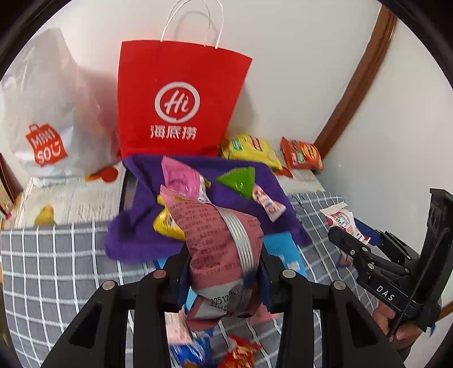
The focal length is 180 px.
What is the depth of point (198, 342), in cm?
17.7
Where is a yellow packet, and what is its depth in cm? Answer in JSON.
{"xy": [167, 226], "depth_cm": 25.5}
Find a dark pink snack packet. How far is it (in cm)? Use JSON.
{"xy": [218, 241], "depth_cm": 9.1}
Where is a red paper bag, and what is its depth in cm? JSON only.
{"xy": [181, 99], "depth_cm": 27.7}
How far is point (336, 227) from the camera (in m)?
0.154
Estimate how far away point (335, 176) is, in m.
0.599
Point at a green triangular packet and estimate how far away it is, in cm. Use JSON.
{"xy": [239, 180], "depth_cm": 36.7}
